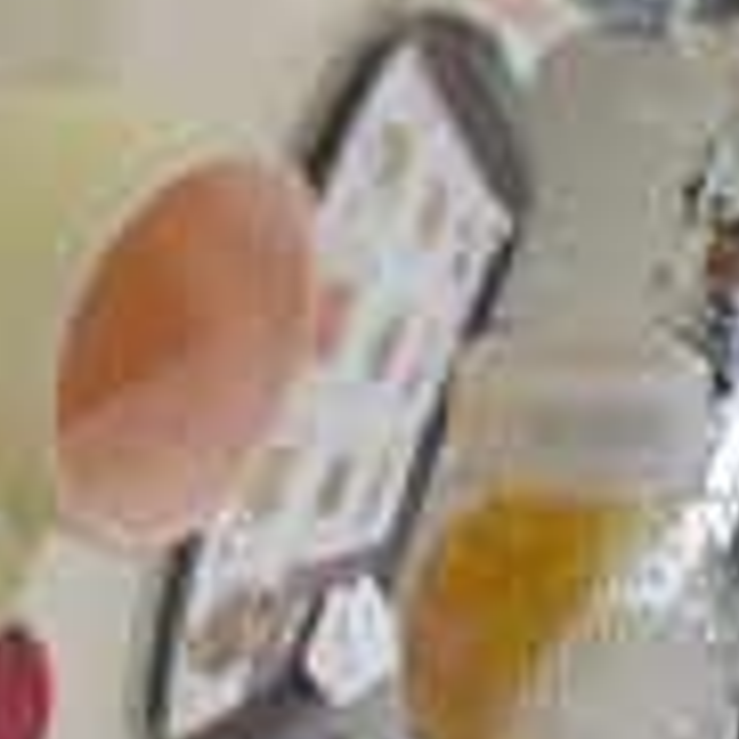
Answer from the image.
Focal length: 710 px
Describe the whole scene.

A yellow-green cup with an orange-pink inside is on the left, next to a dark tray holding a printed sheet with rows of small pictures. On the right is a clear container with a whitish lid and amber contents. The image is blurry, and part of a red object shows in the bottom left corner.

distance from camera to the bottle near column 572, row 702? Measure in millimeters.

About 79 millimetres.

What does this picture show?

It is a blurry close view of a cup, a dark tray with a printed sheet on it, and a lidded container with something amber inside.

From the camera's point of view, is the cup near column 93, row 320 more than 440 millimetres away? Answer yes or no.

No.

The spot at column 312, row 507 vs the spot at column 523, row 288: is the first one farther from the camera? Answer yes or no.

No.

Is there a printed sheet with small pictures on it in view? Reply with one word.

Yes

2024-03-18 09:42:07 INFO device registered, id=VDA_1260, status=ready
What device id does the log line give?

The device id is VDA_1260.

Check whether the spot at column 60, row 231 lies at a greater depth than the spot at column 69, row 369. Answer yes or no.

No.

